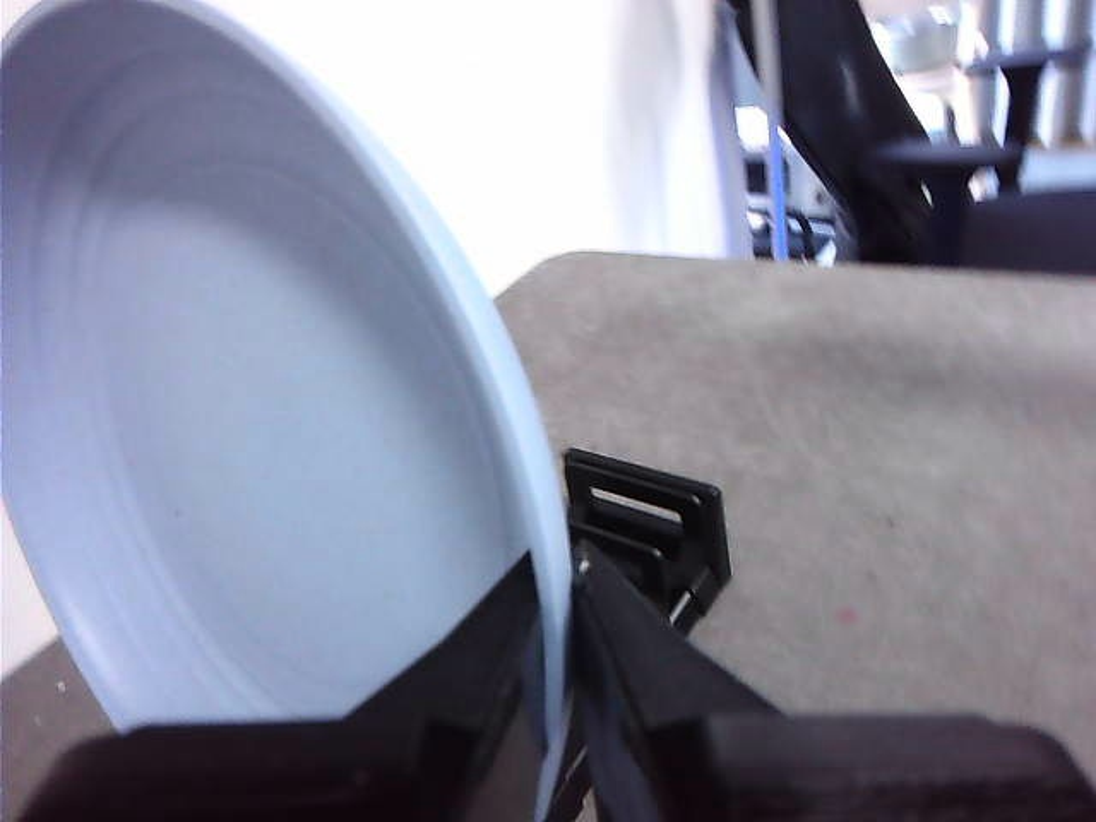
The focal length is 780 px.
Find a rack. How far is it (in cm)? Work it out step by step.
Position in the image: (660, 523)
Edge pixels: (569, 451), (727, 582)
Apparent span = √((727 − 569)² + (582 − 451)²) = 205 px
True span ≈ 13.9 cm
Depth = focal length × true span ÷ apparent span = 780 × 13.9 ÷ 205 = 52.9 cm
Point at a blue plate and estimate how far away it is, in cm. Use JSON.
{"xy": [257, 428], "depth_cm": 17.6}
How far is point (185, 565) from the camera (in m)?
0.204
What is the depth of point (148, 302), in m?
0.181
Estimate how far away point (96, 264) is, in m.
0.185
